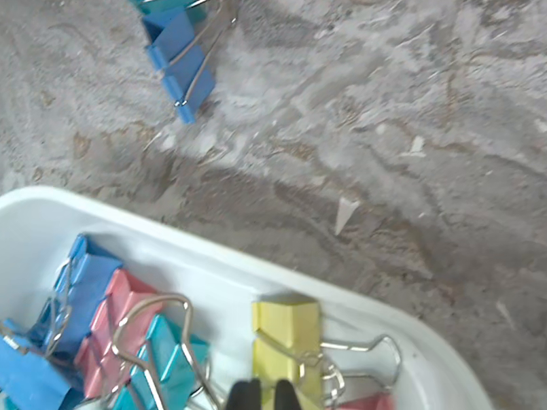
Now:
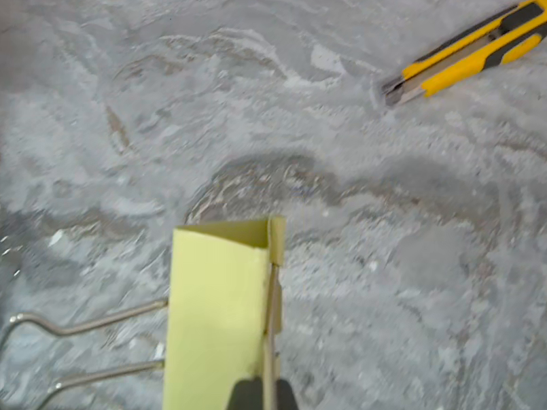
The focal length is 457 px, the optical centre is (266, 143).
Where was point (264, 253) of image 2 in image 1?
moved
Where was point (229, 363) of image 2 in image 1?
moved
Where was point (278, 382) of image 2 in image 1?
on the gripper
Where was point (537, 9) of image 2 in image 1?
out of view
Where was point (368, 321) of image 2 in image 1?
out of view
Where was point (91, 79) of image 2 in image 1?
out of view
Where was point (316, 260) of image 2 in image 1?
out of view
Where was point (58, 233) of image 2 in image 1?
out of view
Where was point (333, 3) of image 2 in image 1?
out of view
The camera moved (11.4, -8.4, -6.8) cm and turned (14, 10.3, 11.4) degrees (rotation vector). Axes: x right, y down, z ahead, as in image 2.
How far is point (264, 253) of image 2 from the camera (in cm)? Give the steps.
In image 1: it moved, so can't triangulate
Depth by eye ~ 10.5 cm
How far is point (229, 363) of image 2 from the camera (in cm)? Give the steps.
In image 1: it moved, so can't triangulate
Depth by eye ~ 10.6 cm
